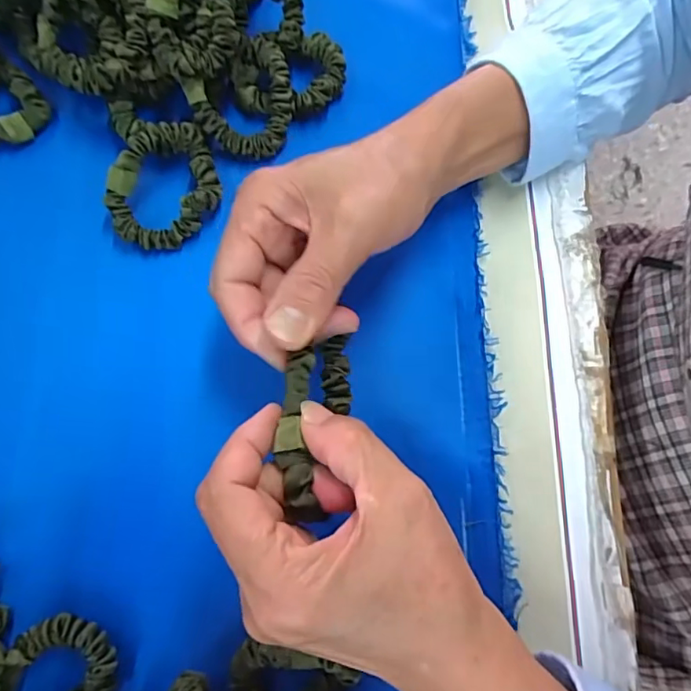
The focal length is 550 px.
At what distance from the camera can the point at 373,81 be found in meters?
0.36

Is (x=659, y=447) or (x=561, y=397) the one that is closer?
(x=561, y=397)

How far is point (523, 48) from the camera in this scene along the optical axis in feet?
0.95

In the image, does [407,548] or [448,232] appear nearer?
[407,548]

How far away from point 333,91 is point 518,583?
0.982ft

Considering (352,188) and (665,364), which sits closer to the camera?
(352,188)

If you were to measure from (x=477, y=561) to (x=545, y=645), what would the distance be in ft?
0.15

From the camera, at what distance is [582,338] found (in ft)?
1.02

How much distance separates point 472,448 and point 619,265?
21.4cm

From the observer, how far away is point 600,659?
0.26 metres

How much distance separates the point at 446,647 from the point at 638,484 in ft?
0.73

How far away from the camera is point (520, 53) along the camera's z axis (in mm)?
288

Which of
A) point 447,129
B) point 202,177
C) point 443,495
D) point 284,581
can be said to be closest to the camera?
point 284,581

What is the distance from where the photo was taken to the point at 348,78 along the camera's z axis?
35.1 centimetres

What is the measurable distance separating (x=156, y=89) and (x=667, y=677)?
48.7 cm

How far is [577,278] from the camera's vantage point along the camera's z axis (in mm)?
320

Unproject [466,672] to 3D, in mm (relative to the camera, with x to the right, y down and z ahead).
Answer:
(43, 117, 196)

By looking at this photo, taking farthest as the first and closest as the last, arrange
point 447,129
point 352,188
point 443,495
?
point 443,495 → point 447,129 → point 352,188

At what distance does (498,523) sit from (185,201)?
245 millimetres

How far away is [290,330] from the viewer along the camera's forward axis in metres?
0.22

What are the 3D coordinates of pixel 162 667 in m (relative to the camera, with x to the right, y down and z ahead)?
(-0.089, 0.156, 0.264)

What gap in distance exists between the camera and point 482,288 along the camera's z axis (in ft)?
1.02

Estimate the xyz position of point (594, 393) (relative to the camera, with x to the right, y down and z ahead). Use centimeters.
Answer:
(13.7, 2.7, 30.2)
